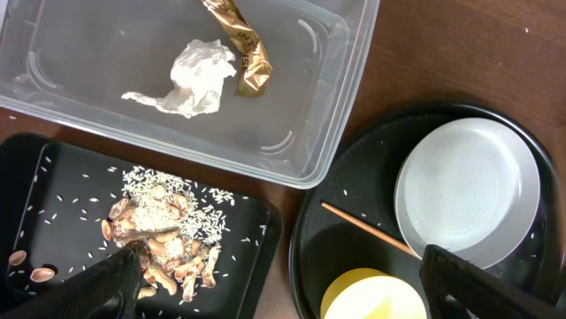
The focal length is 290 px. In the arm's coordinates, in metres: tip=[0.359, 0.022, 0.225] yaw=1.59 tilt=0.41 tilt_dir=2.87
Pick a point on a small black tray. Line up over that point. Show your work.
Small black tray: pixel (57, 243)
Spot straight below the gripper: (257, 176)
Offset right in the picture: about -0.214 m
Offset up in the picture: about -0.071 m
Picture right, in the arm's axes = (cos(yaw), sin(yaw)) = (cos(1.59), sin(1.59)) = (-0.019, 1.000)
Picture up, in the arm's axes = (-sin(yaw), cos(yaw)) = (-1.000, -0.019)
Move = offset right * picture right + offset up * picture up = -0.214 * (-0.019, 1.000) + (-0.071) * (-1.000, -0.019) = (0.075, -0.213) m
Goal = tip + move = (0.359, 0.022) + (0.075, -0.213) = (0.434, -0.191) m
Distance to move = sqrt(0.075^2 + (-0.213)^2) = 0.226 m
Lined up already (within 0.02 m)? 0.226 >= 0.02, so no
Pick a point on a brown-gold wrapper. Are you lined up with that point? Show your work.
Brown-gold wrapper: pixel (256, 67)
Spot straight below the gripper: (257, 176)
Offset right in the picture: about -0.003 m
Offset up in the picture: about 0.113 m
Picture right, in the arm's axes = (cos(yaw), sin(yaw)) = (cos(1.59), sin(1.59)) = (-0.019, 1.000)
Picture up, in the arm's axes = (-sin(yaw), cos(yaw)) = (-1.000, -0.019)
Move = offset right * picture right + offset up * picture up = -0.003 * (-0.019, 1.000) + 0.113 * (-1.000, -0.019) = (-0.113, -0.005) m
Goal = tip + move = (0.359, 0.022) + (-0.113, -0.005) = (0.246, 0.017) m
Distance to move = sqrt((-0.113)^2 + (-0.005)^2) = 0.113 m
Lined up (within 0.02 m)? 0.113 >= 0.02, so no
